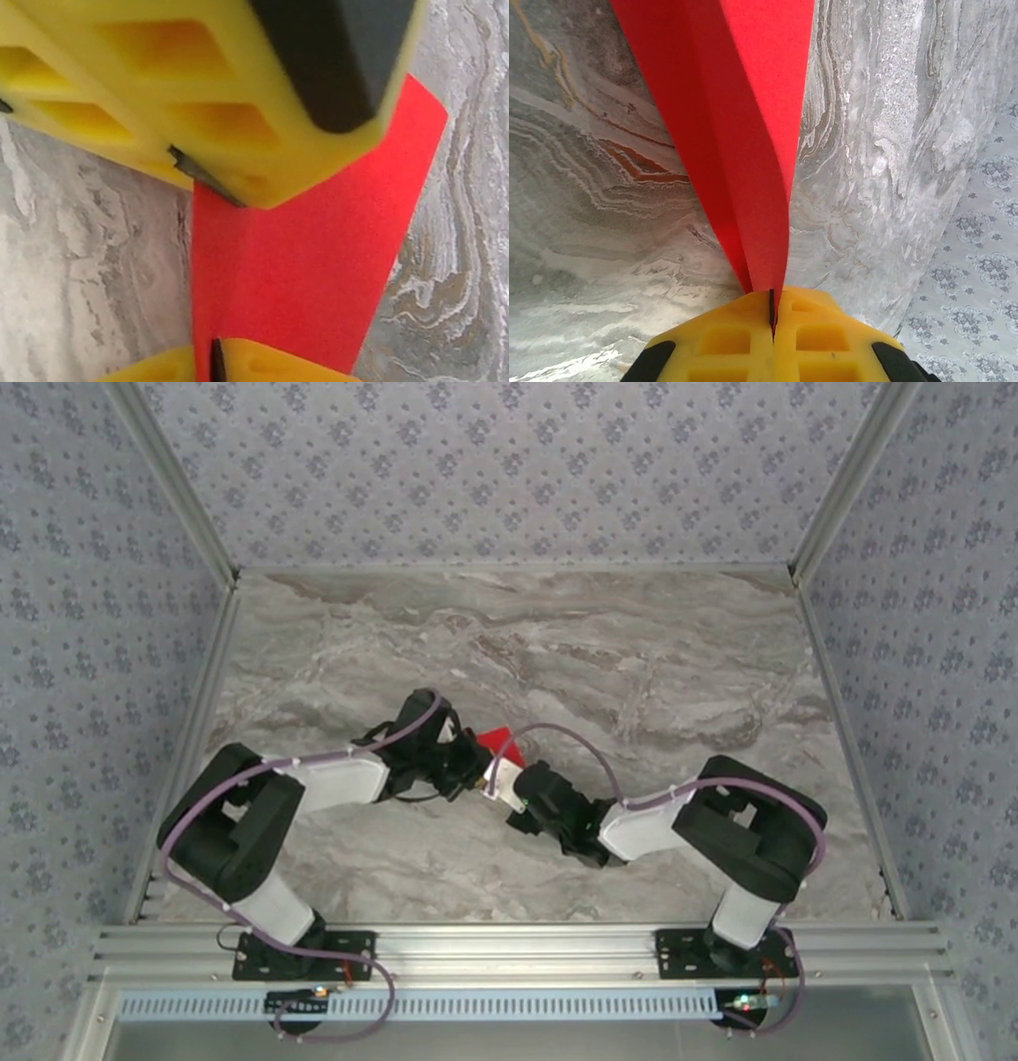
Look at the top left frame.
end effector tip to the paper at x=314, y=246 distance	1.6 inches.
